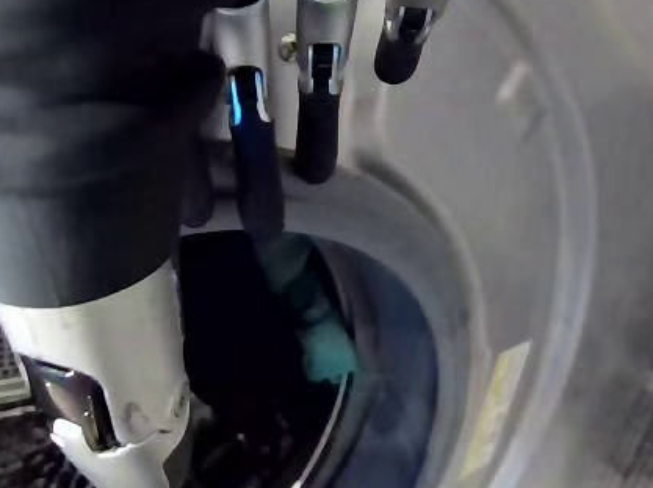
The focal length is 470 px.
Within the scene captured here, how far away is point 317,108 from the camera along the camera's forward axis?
5.27 inches

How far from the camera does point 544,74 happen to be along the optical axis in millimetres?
225

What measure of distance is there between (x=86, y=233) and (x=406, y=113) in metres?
0.16

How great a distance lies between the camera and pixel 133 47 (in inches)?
1.95

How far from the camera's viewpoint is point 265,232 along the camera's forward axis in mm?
136

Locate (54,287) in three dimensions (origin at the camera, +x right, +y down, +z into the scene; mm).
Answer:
(-38, 6, 62)

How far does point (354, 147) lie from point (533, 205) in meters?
0.12

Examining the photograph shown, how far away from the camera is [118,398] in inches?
3.04

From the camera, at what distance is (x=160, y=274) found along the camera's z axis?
7.1 cm

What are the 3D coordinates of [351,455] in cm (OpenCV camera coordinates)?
(1.6, 14.4, 34.0)

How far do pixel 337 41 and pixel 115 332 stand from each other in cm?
8.9

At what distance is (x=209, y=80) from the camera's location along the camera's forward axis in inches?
2.44

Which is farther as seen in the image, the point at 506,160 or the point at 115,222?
the point at 506,160

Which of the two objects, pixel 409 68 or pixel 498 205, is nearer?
pixel 409 68

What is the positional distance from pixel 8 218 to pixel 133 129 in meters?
0.02

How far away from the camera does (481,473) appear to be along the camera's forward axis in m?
0.36

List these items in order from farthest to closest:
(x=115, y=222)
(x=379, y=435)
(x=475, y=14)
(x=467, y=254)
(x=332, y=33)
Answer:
(x=379, y=435), (x=467, y=254), (x=475, y=14), (x=332, y=33), (x=115, y=222)

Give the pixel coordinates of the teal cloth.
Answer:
(309, 313)
